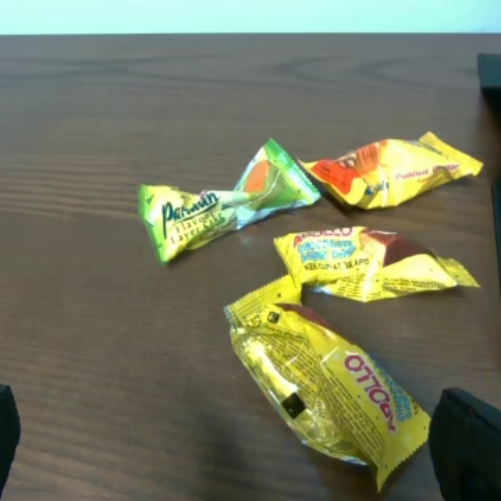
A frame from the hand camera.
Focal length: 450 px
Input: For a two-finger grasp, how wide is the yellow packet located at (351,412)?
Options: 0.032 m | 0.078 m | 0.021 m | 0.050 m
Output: 0.050 m
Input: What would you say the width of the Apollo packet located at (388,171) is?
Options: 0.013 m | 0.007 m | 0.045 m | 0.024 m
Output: 0.045 m
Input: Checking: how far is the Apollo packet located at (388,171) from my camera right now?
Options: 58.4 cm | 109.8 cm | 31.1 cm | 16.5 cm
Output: 31.1 cm
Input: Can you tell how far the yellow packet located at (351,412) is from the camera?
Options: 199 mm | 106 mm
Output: 199 mm
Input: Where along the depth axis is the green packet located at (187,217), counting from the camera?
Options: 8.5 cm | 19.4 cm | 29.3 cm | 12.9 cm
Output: 29.3 cm
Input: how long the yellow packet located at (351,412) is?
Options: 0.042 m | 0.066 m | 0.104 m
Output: 0.104 m
